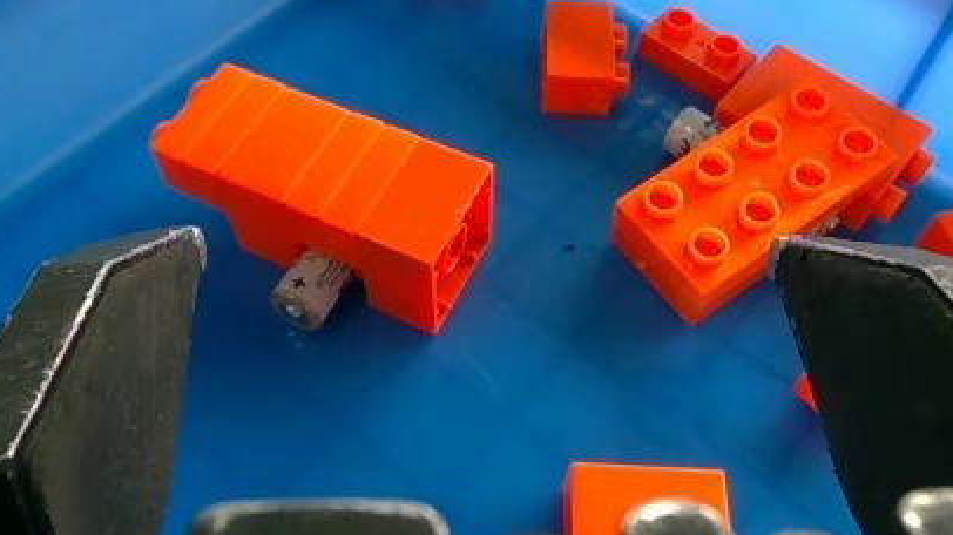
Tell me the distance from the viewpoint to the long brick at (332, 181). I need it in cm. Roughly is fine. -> Its depth is about 20 centimetres.
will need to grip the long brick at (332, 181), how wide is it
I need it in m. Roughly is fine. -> 0.04 metres or so.
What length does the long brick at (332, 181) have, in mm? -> Around 78 millimetres, longest side.
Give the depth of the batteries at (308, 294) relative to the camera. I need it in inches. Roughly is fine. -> Looks like 8 inches.
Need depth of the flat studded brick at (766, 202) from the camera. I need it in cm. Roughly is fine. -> Approximately 21 centimetres.
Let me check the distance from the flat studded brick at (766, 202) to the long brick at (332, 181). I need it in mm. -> About 99 millimetres, straight-line.
